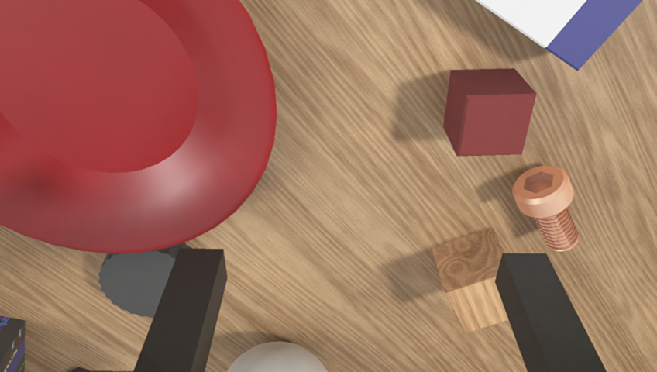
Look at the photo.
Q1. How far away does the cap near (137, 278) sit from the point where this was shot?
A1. approximately 10.1 in

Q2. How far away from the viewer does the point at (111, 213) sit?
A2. approximately 9.2 in

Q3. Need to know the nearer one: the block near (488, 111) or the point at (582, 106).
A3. the block near (488, 111)

